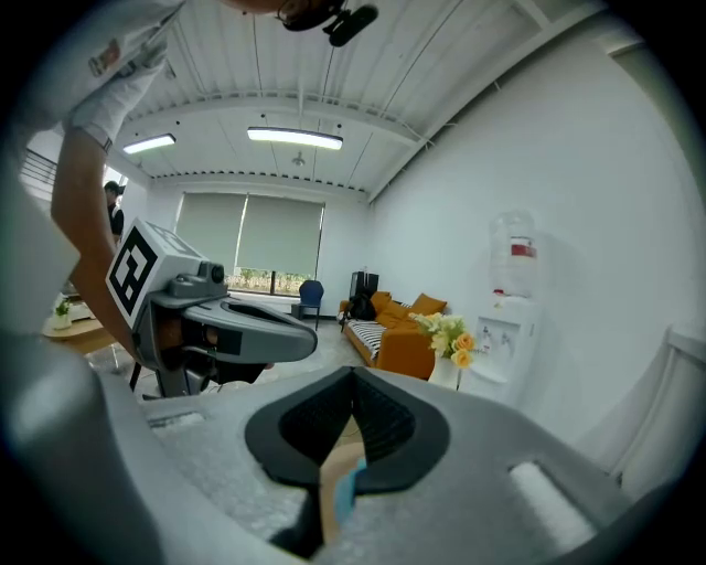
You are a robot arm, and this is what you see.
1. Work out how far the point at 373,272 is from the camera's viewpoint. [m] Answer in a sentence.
The camera is separated from the point at 373,272 by 3.37 metres.
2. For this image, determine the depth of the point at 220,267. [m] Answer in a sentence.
The camera is separated from the point at 220,267 by 0.16 metres.
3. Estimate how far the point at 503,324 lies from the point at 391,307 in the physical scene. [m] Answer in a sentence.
Measured in 3D, the distance from the point at 391,307 to the point at 503,324 is 1.53 metres.
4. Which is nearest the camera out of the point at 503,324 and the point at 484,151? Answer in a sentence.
For the point at 503,324 versus the point at 484,151, closer to the camera is the point at 503,324.
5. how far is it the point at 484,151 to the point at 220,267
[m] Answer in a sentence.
distance from the point at 484,151 to the point at 220,267 is roughly 1.96 metres
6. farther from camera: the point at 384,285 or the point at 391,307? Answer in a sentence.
Of the point at 384,285 and the point at 391,307, the camera is farther from the point at 384,285.
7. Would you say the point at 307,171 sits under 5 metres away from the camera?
Yes
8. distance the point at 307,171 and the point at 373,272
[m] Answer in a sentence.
The direct distance between the point at 307,171 and the point at 373,272 works out to 2.48 metres.
